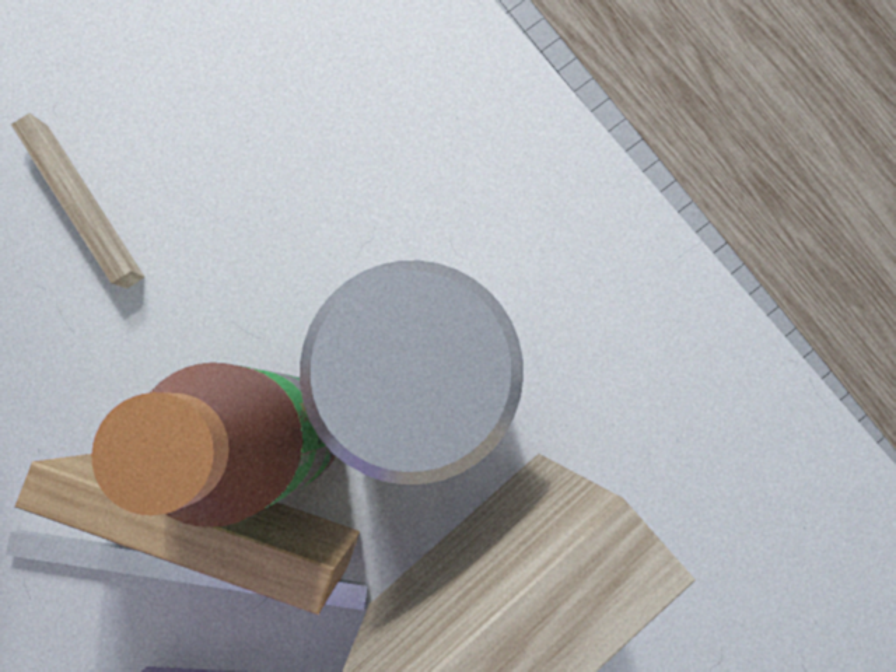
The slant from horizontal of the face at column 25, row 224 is 0 degrees.
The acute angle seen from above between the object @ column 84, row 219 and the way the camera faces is 33 degrees.
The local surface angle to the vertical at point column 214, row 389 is 22 degrees.
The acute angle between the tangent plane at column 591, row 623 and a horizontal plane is 0 degrees.
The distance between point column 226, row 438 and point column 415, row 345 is 2 inches.
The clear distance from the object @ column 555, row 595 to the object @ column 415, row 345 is 1 inch.
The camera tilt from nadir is 5 degrees.
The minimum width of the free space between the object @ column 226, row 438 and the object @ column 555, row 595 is 2 inches.
